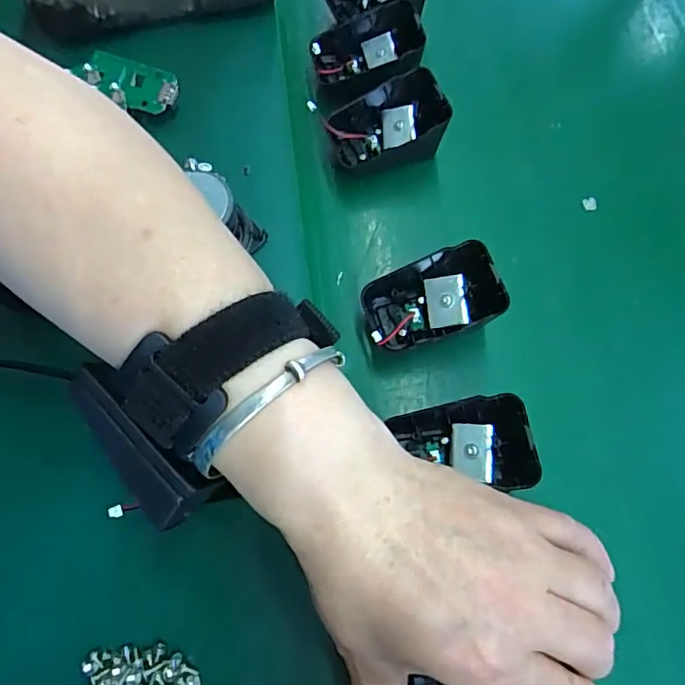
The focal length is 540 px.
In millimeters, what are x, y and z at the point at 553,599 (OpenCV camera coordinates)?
(72, 87, 184)

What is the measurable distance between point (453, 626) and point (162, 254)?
0.491 ft

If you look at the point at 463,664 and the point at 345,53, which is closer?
the point at 463,664

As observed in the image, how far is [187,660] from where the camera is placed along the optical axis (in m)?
0.240

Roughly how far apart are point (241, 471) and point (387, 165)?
0.221m

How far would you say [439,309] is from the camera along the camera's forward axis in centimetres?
28.9

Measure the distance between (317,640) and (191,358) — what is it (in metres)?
0.146

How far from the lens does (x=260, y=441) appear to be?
0.174m

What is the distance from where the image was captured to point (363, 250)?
32.3 cm

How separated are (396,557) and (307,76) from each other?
32.9cm

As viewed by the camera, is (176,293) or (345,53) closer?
(176,293)

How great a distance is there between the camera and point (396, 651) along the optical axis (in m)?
0.178

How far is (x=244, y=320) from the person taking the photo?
18.0 cm

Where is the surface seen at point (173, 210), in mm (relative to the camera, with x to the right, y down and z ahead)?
(-57, -44, 183)

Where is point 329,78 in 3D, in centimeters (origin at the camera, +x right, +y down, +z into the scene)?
(-0.8, -16.8, 34.5)

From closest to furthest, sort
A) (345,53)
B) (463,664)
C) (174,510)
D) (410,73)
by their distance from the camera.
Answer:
(463,664)
(174,510)
(410,73)
(345,53)

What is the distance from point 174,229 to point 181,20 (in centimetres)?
27.2

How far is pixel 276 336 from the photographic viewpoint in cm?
18.3

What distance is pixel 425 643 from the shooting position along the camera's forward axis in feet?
0.554

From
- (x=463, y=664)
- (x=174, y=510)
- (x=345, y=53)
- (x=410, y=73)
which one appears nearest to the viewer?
(x=463, y=664)

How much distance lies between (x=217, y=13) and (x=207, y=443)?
1.069ft

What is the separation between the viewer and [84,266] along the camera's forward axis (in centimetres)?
17.4
